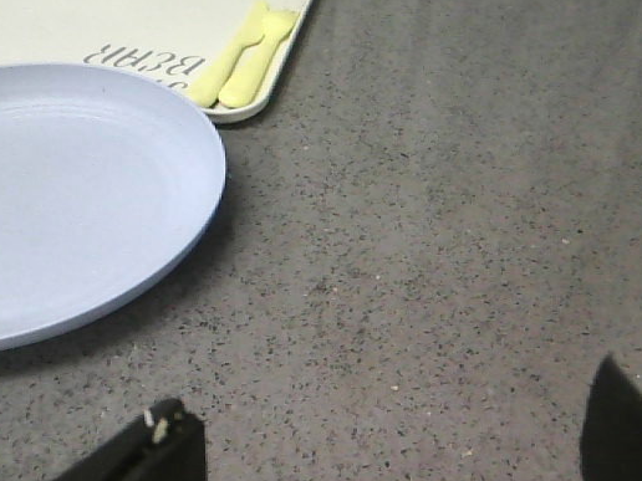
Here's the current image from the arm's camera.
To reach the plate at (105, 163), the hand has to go left.
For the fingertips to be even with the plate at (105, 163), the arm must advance 0.28 m.
